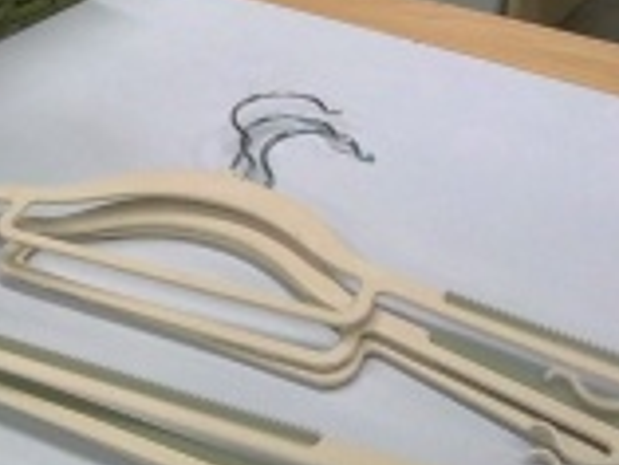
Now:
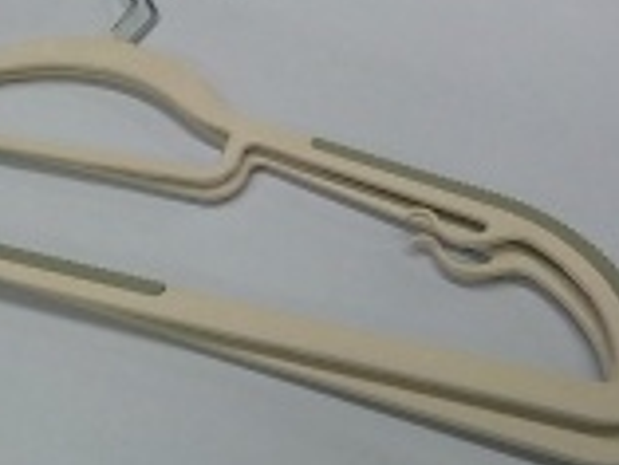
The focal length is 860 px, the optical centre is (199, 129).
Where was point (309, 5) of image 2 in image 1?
[423, 181]
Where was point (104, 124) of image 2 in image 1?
[218, 290]
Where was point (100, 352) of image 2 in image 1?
out of view
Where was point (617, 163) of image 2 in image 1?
out of view
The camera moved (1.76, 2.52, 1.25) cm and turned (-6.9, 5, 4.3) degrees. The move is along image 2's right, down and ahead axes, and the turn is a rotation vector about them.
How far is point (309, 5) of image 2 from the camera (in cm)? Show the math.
Match in image 1: (423, 181)
Lens distortion: small
Corrected for the turn = (423, 181) rotated by (6.9, -5, -4.3) degrees = (344, 63)
Parallax in y = 63 − 5 = 58 px
Pixels from centre = 63 − 129 = -66 px
Depth = (focal length × move down − pixels from centre × move ahead) / parallax = (860 × 2.52 − (-66) × 1.25) / 58 = (2167.2 − (-82.5)) / 58 = 2249.7 / 58 = 38.8 cm
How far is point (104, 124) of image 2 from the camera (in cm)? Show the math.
Match in image 1: (218, 290)
Lens distortion: small
Corrected for the turn = (218, 290) rotated by (6.9, -5, -4.3) degrees = (151, 186)
Parallax in y = 186 − 124 = 62 px
Pixels from centre = 186 − 129 = 57 px
Depth = (focal length × move down − pixels from centre × move ahead) / parallax = (860 × 2.52 − 57 × 1.25) / 62 = (2167.2 − 71.25) / 62 = 2095.95 / 62 = 33.8 cm
